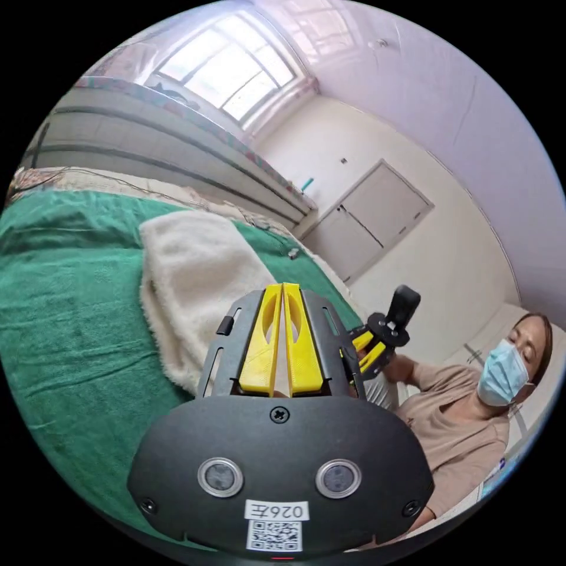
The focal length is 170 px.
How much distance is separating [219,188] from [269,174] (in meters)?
0.569

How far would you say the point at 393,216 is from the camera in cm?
213.0

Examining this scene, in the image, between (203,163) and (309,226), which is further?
(309,226)

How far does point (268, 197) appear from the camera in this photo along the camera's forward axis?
6.101 ft

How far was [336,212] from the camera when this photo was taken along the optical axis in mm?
2504

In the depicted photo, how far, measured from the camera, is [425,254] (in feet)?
6.488

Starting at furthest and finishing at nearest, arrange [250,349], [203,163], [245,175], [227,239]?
[245,175], [203,163], [227,239], [250,349]

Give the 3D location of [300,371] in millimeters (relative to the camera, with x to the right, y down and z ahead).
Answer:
(6, 37, 67)

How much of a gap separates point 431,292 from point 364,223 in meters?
1.537

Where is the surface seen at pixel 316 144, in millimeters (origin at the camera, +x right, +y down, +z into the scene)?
(576, -2704, 2403)

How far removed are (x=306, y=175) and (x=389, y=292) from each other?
2.469 metres

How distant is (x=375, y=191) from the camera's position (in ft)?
7.148

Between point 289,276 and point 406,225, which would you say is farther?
point 406,225

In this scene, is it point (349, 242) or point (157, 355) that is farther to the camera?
point (349, 242)

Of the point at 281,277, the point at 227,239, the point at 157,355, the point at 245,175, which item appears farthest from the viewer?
the point at 245,175

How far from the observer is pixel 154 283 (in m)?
0.241

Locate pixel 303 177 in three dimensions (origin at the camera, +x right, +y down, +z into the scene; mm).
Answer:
(321, -2029, 2631)

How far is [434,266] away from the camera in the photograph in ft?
6.344

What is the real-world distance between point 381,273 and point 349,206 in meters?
1.194

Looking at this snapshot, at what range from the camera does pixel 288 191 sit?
1.952 meters

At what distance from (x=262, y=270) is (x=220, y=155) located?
4.302 feet

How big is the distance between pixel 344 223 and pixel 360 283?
1006 mm

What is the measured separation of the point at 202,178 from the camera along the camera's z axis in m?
1.131
